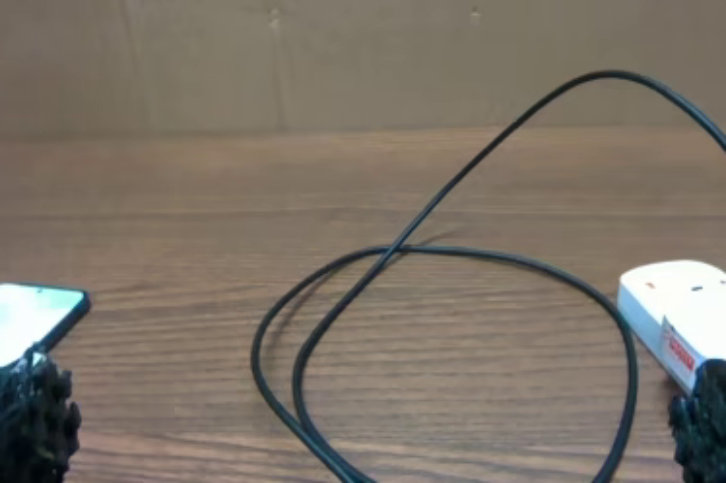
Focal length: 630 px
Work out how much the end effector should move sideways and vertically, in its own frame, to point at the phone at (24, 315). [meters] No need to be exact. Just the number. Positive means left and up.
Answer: 0.23, -0.18
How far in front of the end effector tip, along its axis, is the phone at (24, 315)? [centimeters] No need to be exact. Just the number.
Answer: 24
